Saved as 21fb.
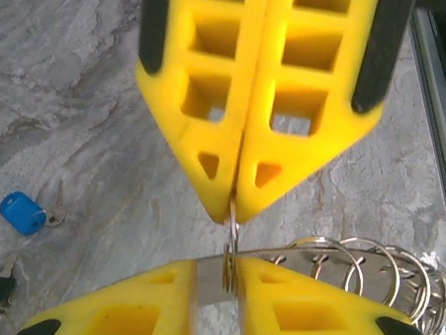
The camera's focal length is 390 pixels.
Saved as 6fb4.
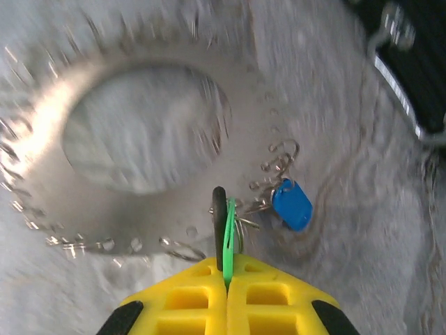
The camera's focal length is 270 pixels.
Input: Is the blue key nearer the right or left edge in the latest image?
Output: right
